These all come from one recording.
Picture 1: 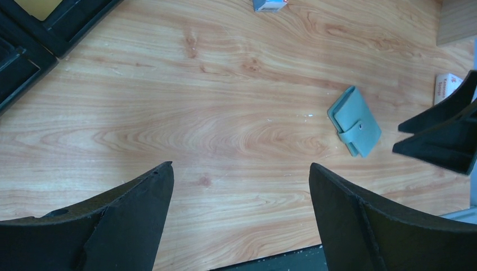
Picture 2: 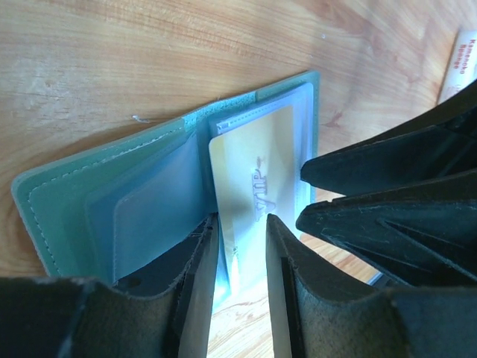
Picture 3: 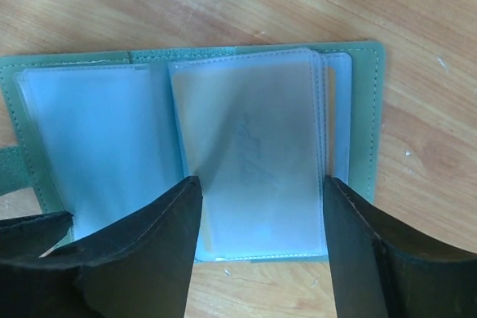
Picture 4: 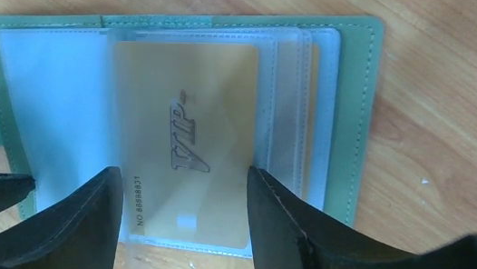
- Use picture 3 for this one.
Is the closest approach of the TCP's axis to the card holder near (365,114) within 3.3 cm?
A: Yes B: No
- B: No
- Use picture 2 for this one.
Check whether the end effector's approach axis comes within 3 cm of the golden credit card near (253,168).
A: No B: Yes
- B: Yes
